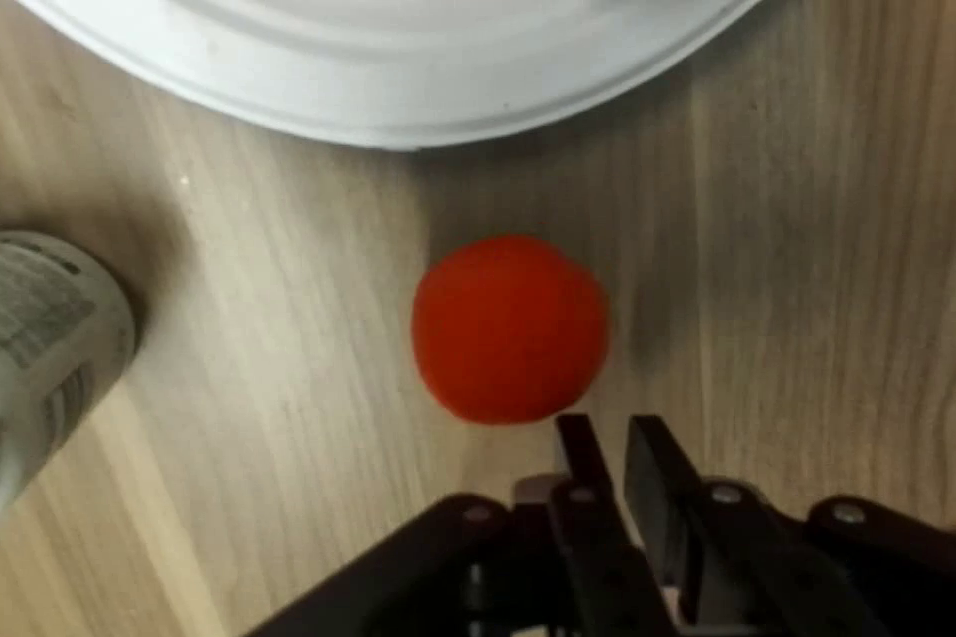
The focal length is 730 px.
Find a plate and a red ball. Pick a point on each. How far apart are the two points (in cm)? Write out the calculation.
Plate: at (397, 99), depth ≈ 15.0 cm
Red ball: at (509, 329), depth ≈ 14.5 cm
Offset in the image plane ≈ 5.2 cm
Depth offset = 15.0 − 14.5 = 0.5 cm
Distance = √(offset in the image plane² + depth offset²) = √(5.2² + 0.5²) = 5.2 cm
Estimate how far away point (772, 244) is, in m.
0.191
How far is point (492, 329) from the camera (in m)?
0.145
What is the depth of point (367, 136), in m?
0.152
